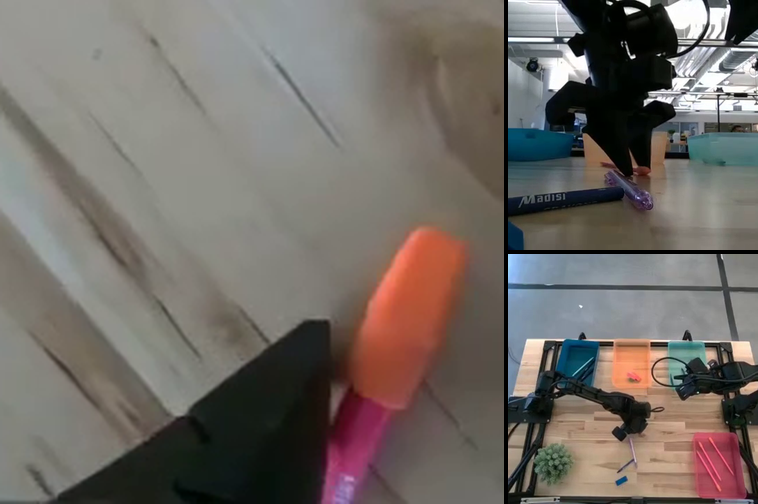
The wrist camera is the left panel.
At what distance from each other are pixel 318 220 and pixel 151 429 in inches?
1.35

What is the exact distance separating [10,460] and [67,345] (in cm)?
1.7

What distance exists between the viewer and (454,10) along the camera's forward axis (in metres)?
0.091

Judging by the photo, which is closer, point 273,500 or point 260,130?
point 273,500

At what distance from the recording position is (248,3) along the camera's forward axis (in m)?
0.096

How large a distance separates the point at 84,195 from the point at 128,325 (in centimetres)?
1.8

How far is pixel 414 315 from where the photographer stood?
88 millimetres

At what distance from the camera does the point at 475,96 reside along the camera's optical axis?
9.1 cm

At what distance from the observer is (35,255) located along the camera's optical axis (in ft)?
0.337

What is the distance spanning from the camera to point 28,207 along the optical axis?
10.3 cm

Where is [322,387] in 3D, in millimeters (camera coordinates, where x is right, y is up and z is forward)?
(9, -16, 91)

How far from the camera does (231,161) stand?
0.097 metres

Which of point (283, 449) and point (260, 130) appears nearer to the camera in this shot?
point (283, 449)

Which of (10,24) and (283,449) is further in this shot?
(10,24)

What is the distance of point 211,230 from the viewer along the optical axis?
0.098 m

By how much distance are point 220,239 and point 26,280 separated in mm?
26

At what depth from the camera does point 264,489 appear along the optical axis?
65 mm

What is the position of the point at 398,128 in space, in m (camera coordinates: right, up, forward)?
(0.019, 0.016, 0.093)

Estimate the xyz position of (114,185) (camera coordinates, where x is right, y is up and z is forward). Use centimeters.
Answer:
(-1.7, 0.9, 10.0)

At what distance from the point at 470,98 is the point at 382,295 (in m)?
0.027

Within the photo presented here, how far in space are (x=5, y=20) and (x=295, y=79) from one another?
0.039m
